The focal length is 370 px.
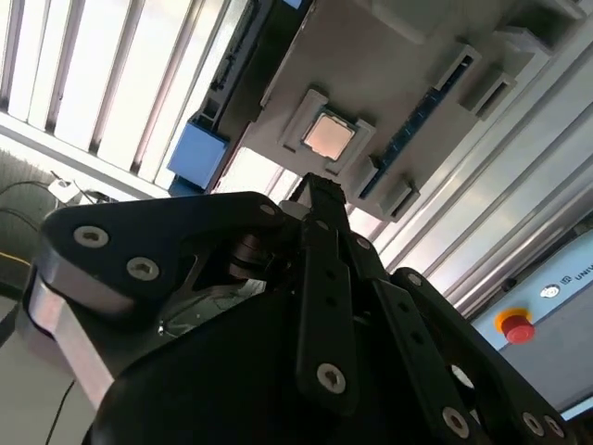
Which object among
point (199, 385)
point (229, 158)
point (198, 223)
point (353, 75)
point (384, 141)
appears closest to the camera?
point (199, 385)

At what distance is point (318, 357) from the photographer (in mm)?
67

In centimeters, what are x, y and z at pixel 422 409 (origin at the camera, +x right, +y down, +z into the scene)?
(2.3, 3.5, 6.7)

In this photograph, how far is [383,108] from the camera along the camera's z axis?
304mm

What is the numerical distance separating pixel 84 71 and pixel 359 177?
9.83 inches

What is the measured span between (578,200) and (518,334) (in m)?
0.145

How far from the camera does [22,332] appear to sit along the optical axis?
3.18 inches

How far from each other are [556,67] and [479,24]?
0.079 metres

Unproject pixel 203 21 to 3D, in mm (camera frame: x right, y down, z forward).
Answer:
(-71, -154, 282)

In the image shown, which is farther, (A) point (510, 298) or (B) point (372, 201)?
(A) point (510, 298)

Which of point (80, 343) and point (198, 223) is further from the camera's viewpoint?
point (198, 223)

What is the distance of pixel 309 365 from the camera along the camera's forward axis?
0.065 metres

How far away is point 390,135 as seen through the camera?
316 millimetres

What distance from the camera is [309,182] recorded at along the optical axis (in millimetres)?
156

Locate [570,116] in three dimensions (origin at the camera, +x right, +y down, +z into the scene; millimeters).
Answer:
(236, -90, 311)

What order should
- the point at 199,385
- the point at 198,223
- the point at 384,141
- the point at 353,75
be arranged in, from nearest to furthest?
the point at 199,385 < the point at 198,223 < the point at 353,75 < the point at 384,141

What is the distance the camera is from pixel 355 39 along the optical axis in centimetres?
27.7

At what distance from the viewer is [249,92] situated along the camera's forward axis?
159 mm

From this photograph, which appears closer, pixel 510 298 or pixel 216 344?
pixel 216 344

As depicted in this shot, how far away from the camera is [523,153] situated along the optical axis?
1.082 ft

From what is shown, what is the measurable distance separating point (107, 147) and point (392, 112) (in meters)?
0.258

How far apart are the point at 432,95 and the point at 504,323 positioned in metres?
0.255

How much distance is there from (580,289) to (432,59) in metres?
0.283
